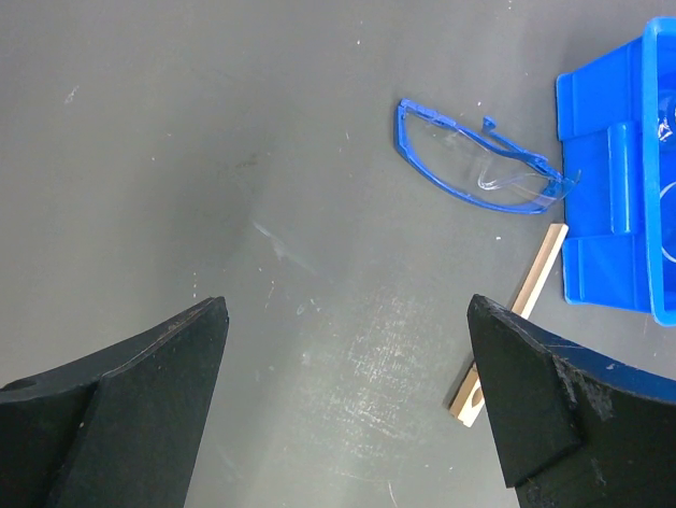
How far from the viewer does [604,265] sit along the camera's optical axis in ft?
1.004

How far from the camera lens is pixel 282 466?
293 millimetres

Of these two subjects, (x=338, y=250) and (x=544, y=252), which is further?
(x=544, y=252)

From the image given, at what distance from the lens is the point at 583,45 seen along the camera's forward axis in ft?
1.144

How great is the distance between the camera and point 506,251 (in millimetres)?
334

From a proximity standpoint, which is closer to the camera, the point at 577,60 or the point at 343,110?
the point at 343,110

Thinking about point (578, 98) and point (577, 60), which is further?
point (577, 60)

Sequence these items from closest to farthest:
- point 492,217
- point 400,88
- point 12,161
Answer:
point 12,161
point 400,88
point 492,217

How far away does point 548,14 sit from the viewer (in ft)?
1.116

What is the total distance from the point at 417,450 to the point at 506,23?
1.123 feet

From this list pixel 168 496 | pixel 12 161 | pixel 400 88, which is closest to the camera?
pixel 168 496

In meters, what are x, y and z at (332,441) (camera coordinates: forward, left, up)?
(0.301, 0.004, -0.135)

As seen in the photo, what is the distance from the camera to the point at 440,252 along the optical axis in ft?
1.047

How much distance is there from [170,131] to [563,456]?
10.67 inches

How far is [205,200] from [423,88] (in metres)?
0.180

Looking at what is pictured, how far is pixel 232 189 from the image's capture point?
28.1 centimetres

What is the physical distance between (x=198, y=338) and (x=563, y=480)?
9.7 centimetres

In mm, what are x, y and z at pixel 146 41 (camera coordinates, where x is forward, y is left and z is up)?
(267, 122, 136)

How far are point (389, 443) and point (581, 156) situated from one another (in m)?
0.264

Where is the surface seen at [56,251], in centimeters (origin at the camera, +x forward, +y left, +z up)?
(25.7, 17.3, 0.2)

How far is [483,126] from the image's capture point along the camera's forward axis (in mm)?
326

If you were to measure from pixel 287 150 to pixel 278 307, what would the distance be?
10.8cm

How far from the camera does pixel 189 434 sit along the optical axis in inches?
4.58
